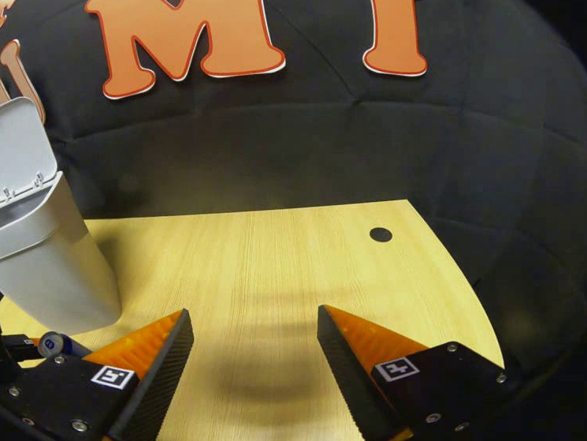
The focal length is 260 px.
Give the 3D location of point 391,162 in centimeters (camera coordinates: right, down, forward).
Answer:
(23.5, -14.6, 55.2)

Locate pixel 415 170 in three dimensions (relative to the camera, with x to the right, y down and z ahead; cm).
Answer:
(31.3, -13.3, 57.5)

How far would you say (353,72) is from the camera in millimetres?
390

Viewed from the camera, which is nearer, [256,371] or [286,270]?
[256,371]

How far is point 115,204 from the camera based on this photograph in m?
0.548

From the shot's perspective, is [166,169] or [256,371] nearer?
[256,371]

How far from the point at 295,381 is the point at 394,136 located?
554 mm

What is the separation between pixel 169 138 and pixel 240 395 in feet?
1.781

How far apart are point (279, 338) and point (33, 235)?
1.335 feet

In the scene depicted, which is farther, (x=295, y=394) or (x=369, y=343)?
(x=295, y=394)

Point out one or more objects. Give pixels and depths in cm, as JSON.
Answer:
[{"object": "bin", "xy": [46, 268], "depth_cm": 22.3}, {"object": "wooden table", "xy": [276, 262], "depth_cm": 50.8}]

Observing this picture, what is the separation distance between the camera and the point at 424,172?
58.0cm

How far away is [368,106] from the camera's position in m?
0.444

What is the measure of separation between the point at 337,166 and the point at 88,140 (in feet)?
1.887

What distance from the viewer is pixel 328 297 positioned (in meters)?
0.441

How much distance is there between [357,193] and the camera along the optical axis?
2.011 ft

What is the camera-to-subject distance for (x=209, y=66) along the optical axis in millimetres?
349

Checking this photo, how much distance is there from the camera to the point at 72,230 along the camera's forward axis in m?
0.289
